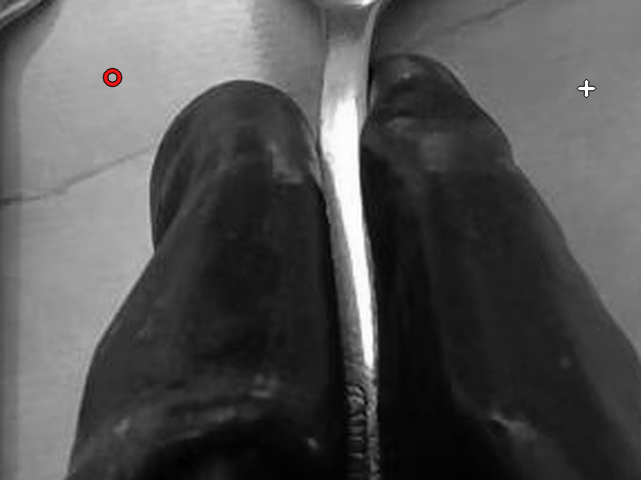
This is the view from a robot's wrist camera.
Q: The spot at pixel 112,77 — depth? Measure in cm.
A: 10.7
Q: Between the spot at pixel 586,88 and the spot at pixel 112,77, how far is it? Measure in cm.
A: 5.7
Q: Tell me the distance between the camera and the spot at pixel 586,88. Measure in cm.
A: 10.7
